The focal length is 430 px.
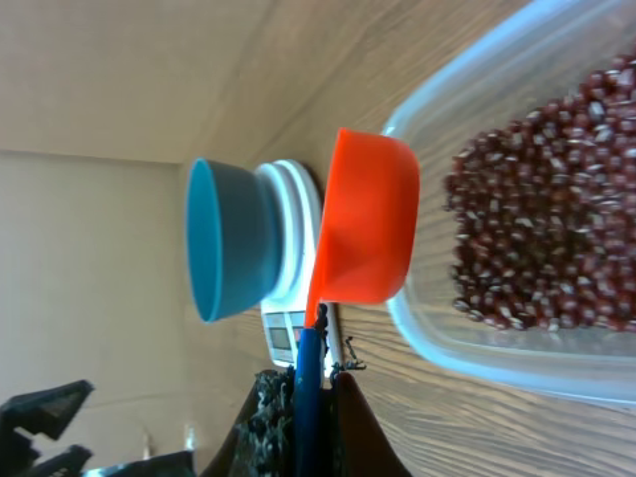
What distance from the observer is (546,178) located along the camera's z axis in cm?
17.3

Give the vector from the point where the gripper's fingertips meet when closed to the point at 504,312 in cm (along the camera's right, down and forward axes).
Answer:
(8.0, -0.3, 9.0)

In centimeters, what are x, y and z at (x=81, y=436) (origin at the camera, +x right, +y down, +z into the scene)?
(-57.6, 48.2, 104.6)

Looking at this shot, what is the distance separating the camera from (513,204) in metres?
0.185

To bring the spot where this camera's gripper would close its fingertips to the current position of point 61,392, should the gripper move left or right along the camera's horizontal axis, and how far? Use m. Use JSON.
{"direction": "left", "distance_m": 0.272}

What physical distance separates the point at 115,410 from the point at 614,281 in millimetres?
1197

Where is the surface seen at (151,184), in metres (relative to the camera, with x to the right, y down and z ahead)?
(-0.448, -0.145, 1.161)

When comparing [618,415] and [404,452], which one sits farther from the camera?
[404,452]

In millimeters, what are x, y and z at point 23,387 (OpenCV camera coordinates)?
(-689, 348, 1003)

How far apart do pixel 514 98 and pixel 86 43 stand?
0.638m

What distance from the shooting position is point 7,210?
100.7 centimetres

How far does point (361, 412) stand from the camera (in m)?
0.072

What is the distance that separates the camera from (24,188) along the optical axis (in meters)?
1.023

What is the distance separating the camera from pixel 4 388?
98.9 cm

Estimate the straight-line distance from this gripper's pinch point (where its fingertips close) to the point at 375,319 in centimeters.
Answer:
25.4

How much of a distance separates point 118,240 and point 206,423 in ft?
1.681

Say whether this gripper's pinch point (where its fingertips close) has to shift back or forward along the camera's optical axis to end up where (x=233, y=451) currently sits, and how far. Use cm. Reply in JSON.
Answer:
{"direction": "back", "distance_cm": 3.5}

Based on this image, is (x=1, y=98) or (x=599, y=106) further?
(x=1, y=98)

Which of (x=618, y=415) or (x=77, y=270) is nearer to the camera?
(x=618, y=415)

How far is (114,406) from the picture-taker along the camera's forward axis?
1.086 meters

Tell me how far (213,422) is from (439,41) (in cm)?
83.0

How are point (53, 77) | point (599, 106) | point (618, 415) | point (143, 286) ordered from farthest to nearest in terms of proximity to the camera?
point (143, 286)
point (53, 77)
point (618, 415)
point (599, 106)

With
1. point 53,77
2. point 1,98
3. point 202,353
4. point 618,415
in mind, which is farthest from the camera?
point 202,353

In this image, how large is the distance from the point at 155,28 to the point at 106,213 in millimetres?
656

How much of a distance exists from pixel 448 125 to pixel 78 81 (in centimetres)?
72.3

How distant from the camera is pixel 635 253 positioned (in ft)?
0.474

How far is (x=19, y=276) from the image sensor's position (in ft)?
3.324
